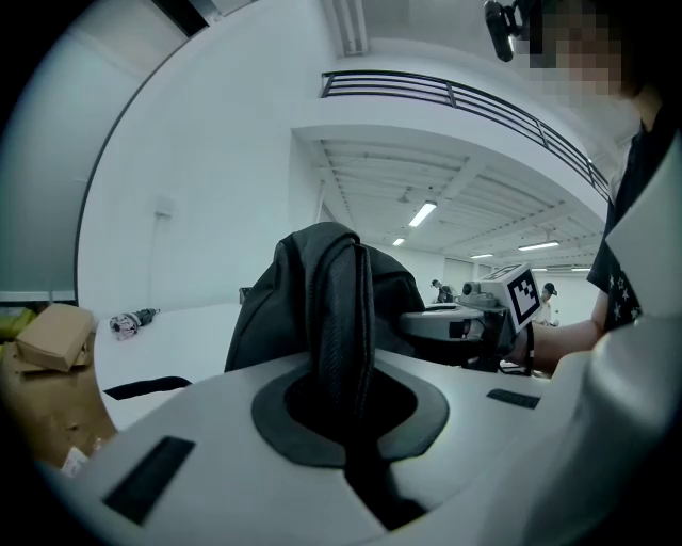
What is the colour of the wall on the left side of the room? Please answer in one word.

White

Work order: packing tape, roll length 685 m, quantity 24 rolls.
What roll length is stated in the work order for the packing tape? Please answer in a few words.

685 m

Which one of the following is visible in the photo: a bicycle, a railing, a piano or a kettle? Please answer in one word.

Railing

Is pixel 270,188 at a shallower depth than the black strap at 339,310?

No

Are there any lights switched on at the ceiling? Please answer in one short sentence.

Yes, several ceiling lights are switched on.

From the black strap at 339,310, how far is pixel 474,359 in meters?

Roughly 0.22 m

